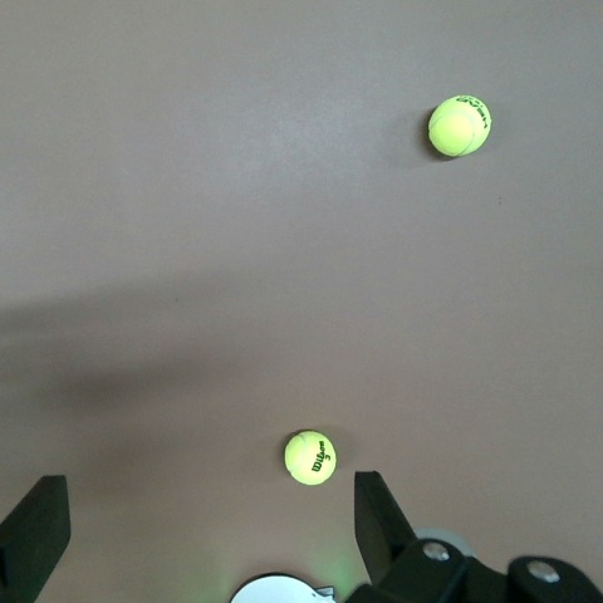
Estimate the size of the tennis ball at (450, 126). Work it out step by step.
Physical size ≈ 6.6 cm
Endpoints: (429, 126), (490, 126)
Apparent size = 490 - 429 = 61 px
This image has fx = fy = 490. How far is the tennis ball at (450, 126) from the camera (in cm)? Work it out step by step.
Depth = focal length × physical size / apparent size = 490 × 6.6 / 61 = 53.0 cm
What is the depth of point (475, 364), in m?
0.663
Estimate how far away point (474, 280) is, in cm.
63.8
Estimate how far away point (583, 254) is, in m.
0.630
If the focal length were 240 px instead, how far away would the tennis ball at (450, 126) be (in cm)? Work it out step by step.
Depth = focal length × physical size / apparent size = 240 × 6.6 / 61 = 26.0 cm
